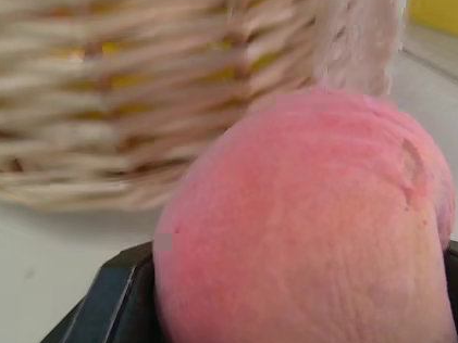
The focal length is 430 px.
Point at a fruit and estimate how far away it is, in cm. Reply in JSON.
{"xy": [309, 288], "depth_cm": 6.3}
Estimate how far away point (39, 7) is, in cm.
8.8
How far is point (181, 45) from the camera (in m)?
0.100
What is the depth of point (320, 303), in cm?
6.2
